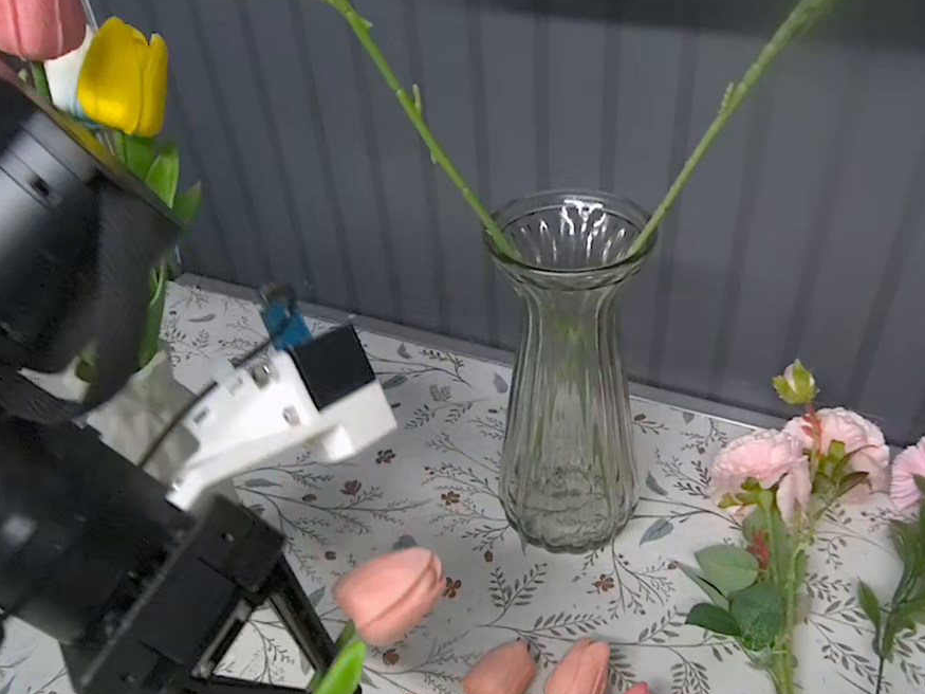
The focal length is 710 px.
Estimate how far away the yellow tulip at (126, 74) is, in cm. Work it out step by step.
Real size: about 4.2 cm
Opposite edges: (113, 127), (138, 30)
Size in the image = sqrt((138 - 113)^2 + (127 - 30)^2) = 100 px
Distance from the camera = focal length * real size / size in the image = 710 * 4.2 / 100 = 29.8 cm
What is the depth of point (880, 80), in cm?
45.0
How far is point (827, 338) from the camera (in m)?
0.562
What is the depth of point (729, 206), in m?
0.531
